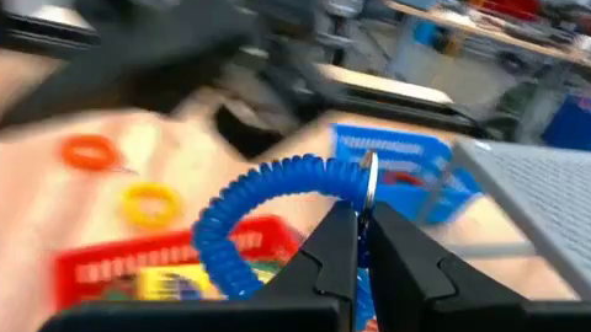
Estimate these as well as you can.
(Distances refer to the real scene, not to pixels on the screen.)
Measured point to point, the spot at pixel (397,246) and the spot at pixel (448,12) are 2.36 m apart.
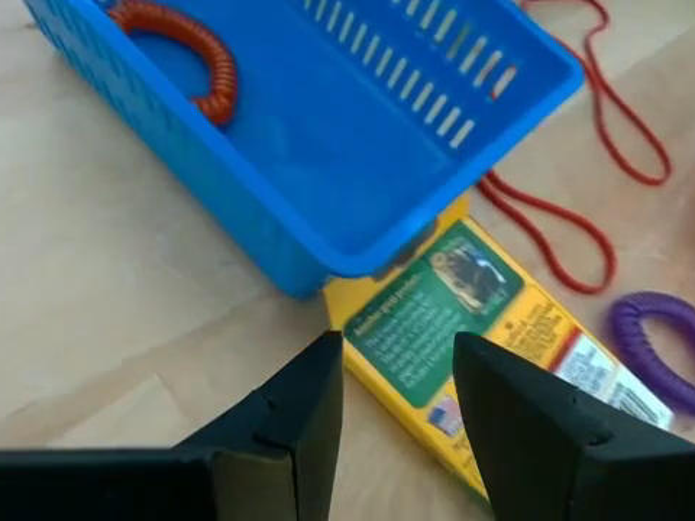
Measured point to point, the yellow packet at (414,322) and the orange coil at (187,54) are 0.13 m apart.
